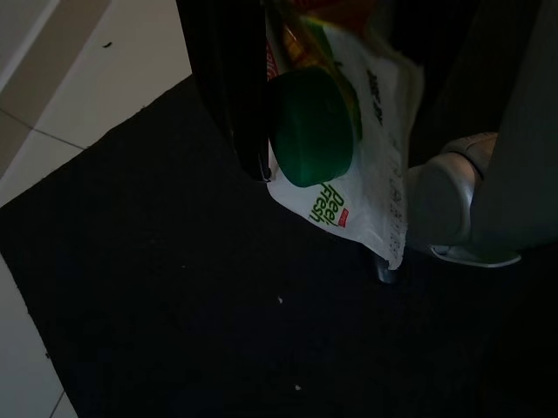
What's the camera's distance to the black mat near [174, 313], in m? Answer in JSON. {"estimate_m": 0.577}
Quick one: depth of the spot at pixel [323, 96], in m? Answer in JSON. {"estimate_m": 0.076}
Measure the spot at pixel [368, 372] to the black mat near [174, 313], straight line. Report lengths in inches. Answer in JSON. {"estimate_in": 12.6}
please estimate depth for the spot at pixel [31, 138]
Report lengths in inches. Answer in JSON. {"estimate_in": 29.6}
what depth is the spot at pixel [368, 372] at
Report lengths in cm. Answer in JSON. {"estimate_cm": 51.3}
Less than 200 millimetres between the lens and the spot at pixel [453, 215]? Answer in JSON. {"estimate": false}
